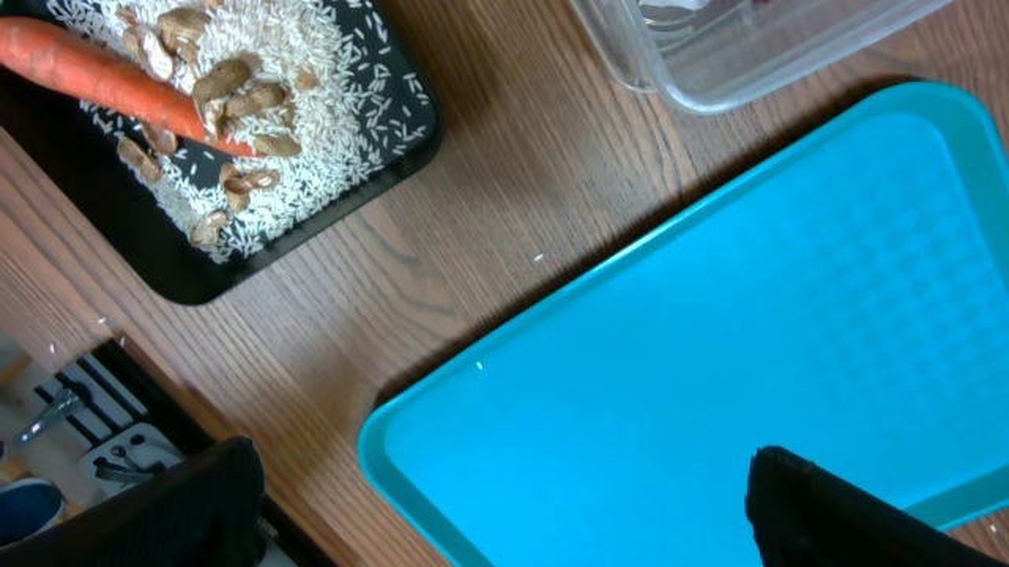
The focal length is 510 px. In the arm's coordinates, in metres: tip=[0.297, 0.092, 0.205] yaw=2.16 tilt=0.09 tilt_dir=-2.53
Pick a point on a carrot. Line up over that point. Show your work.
Carrot: at (54, 57)
Going straight down, the gripper lands at: (506, 211)
Error right in the picture ≈ -0.219 m
Error up in the picture ≈ 0.080 m
Picture right, in the arm's axes = (cos(yaw), sin(yaw)) = (cos(2.16), sin(2.16)) = (-0.556, 0.831)
Picture up, in the arm's axes = (-sin(yaw), cos(yaw)) = (-0.831, -0.556)
Move = error right × picture right + error up × picture up = -0.219 × (-0.556, 0.831) + 0.080 × (-0.831, -0.556) = (0.055, -0.226) m
Goal = tip + move = (0.297, 0.092) + (0.055, -0.226) = (0.352, -0.134) m
Length of the move = √(0.055² + (-0.226)²) = 0.233 m
Lined up before moving (within 0.02 m)? 0.233 ≥ 0.02, so no
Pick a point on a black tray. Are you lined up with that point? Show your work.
Black tray: at (43, 118)
Going straight down, the gripper lands at: (506, 211)
Error right in the picture ≈ -0.250 m
Error up in the picture ≈ 0.051 m
Picture right, in the arm's axes = (cos(yaw), sin(yaw)) = (cos(2.16), sin(2.16)) = (-0.556, 0.831)
Picture up, in the arm's axes = (-sin(yaw), cos(yaw)) = (-0.831, -0.556)
Move = error right × picture right + error up × picture up = -0.250 × (-0.556, 0.831) + 0.051 × (-0.831, -0.556) = (0.097, -0.236) m
Goal = tip + move = (0.297, 0.092) + (0.097, -0.236) = (0.394, -0.144) m
Length of the move = √(0.097² + (-0.236)²) = 0.255 m
Lined up (within 0.02 m)? 0.255 ≥ 0.02, so no
